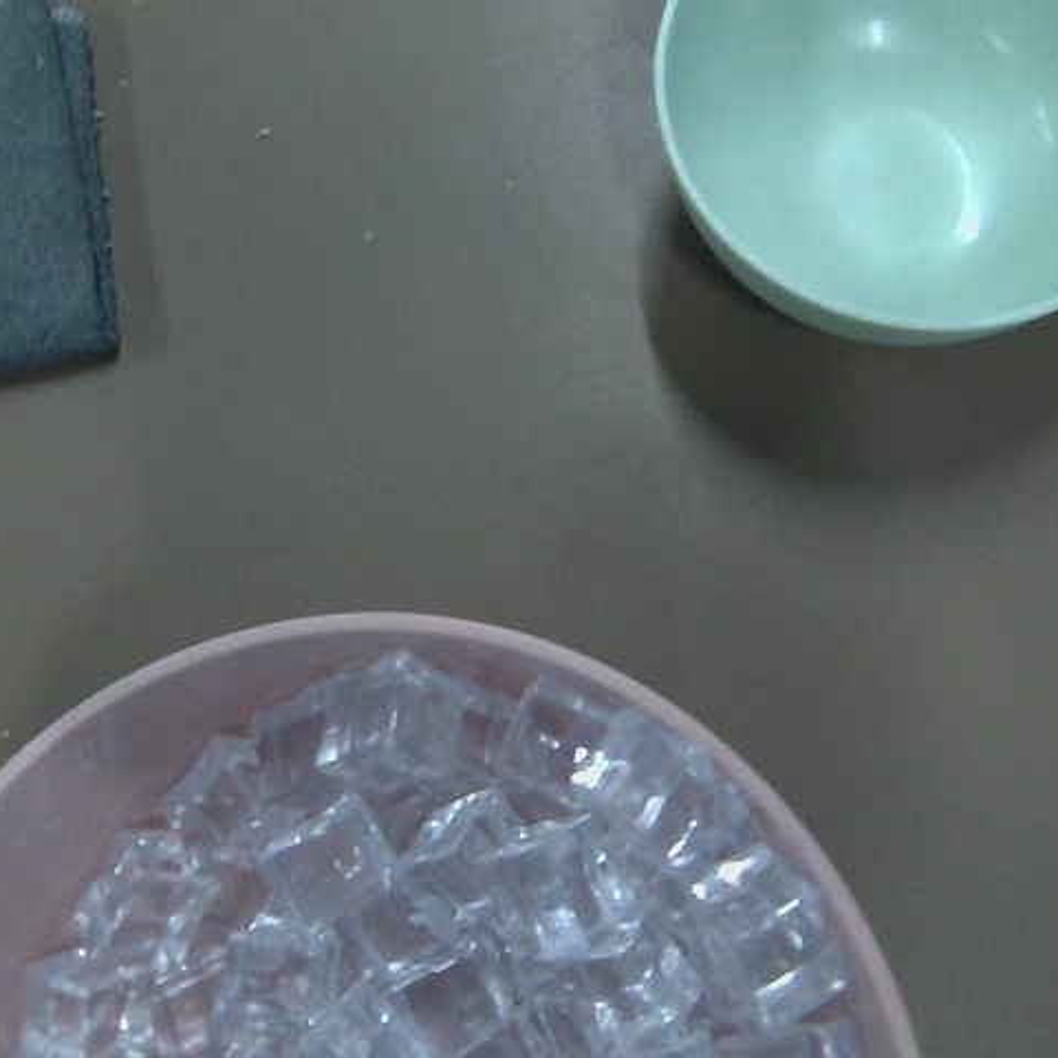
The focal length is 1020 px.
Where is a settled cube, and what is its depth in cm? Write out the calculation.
Position in the image: (331, 860)
Edges: (278, 896), (381, 831)
Size in pixels = sqrt((381 - 278)^2 + (896 - 831)^2) = 122 px
Physical size ≈ 2.7 cm
Distance = focal length * physical size / size in pixels = 1020 * 2.7 / 122 = 22.6 cm
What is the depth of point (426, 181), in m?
0.316
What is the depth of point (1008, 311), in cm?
23.5
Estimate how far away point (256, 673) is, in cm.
20.7
